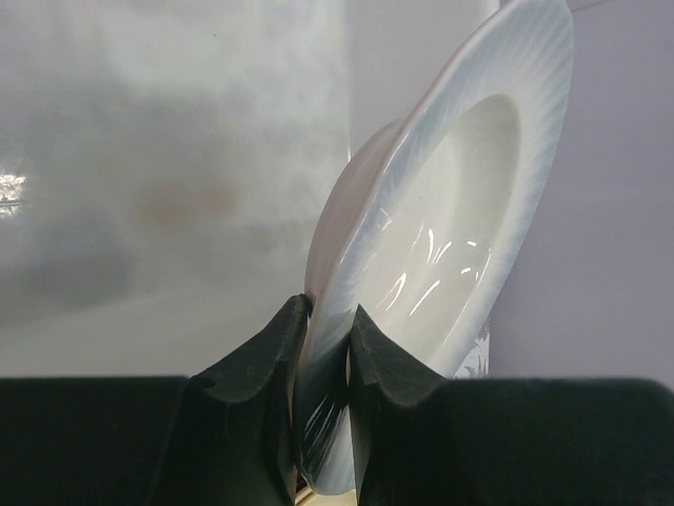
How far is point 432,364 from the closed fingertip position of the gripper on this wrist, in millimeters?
84

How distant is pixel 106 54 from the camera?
23.2cm

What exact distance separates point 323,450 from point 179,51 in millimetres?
251

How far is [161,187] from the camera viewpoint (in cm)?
26.4

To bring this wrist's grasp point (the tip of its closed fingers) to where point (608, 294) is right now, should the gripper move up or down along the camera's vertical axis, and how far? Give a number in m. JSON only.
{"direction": "down", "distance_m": 0.035}

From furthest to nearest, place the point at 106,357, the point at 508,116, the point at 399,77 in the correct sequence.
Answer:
the point at 399,77 > the point at 106,357 > the point at 508,116

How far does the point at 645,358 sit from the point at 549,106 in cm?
56.8

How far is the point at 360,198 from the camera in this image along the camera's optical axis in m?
0.107

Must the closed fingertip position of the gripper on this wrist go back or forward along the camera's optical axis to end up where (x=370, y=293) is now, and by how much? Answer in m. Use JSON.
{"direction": "forward", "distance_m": 0.037}

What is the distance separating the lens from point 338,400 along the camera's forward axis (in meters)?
0.124

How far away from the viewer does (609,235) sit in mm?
566

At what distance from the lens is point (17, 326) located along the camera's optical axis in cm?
22.0

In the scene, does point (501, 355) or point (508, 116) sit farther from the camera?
point (501, 355)

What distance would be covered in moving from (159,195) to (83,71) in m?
0.079

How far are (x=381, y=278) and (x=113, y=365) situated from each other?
18.4 cm

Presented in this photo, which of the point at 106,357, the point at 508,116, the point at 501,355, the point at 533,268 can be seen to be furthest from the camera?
the point at 501,355

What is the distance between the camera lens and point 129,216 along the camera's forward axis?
0.828 ft

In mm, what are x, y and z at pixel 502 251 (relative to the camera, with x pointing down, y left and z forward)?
(-3, -90, 212)

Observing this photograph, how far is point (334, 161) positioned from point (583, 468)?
0.355 meters

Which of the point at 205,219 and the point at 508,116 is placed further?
the point at 205,219

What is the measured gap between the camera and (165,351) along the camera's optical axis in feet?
0.926

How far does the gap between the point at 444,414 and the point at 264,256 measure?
30.4cm

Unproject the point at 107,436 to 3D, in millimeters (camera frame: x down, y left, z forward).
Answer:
(14, 17, 31)

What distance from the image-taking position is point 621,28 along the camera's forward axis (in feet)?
1.701

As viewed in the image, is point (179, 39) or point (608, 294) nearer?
point (179, 39)

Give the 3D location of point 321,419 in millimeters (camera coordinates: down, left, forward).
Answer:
(47, 2, 119)

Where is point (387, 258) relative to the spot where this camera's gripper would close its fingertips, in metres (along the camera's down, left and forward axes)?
(-0.017, -0.028, 0.040)
